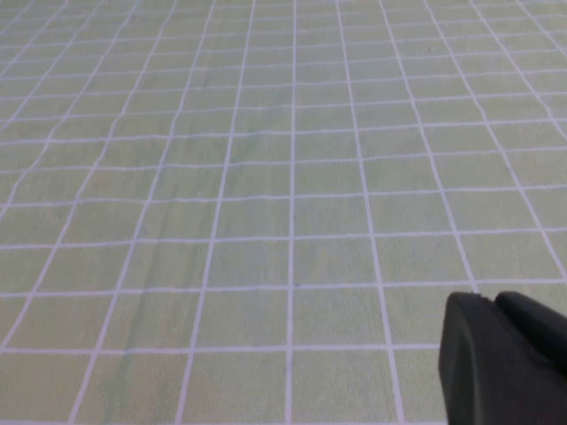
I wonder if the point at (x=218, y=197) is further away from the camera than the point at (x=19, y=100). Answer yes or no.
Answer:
No.
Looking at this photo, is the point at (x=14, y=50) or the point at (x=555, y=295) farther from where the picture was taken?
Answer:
The point at (x=14, y=50).
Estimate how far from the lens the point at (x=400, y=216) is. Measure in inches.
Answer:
12.9 inches.
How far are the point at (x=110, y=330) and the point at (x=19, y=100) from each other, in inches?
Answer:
11.5 inches.
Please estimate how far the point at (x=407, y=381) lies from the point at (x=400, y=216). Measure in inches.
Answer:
4.5 inches.
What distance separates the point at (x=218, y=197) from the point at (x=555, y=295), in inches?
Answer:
8.0 inches.
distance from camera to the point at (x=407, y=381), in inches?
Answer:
9.6 inches.
